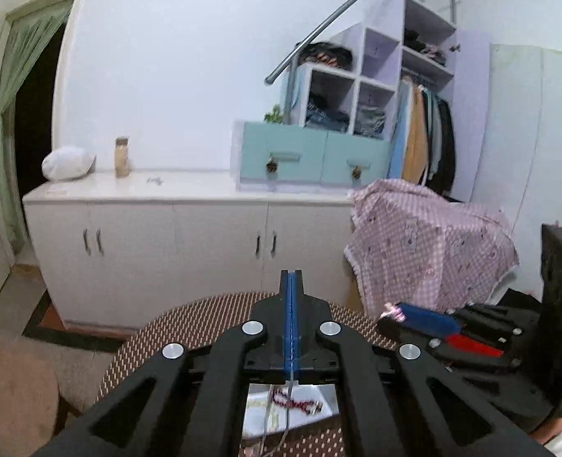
farther object (the point at (x=139, y=364) | the point at (x=466, y=93)): The point at (x=466, y=93).
camera range to the point at (x=275, y=16): 105.1 cm.
the point at (x=198, y=39) depth: 101.5 cm.
